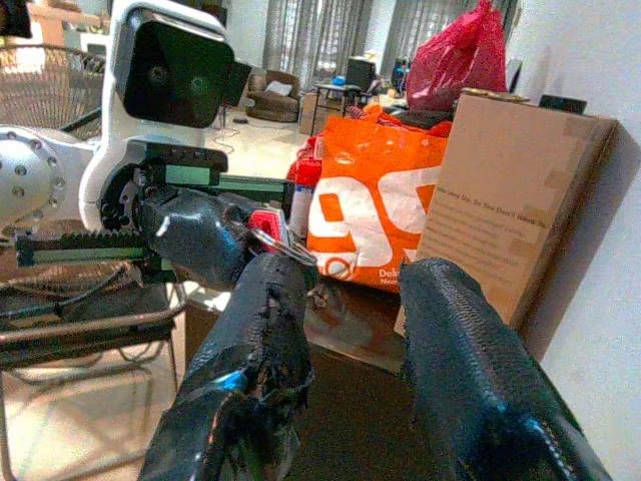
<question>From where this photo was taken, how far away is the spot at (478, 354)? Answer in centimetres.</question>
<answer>6.3 centimetres</answer>
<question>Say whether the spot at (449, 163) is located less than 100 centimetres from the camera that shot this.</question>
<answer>Yes</answer>
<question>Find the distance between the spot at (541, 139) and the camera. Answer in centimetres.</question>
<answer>49.1 centimetres</answer>
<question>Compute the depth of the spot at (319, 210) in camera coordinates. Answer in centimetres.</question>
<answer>79.1 centimetres</answer>
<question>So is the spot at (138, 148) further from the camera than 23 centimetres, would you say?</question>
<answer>No</answer>
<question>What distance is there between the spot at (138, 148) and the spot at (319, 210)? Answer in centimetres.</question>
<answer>63.3 centimetres</answer>
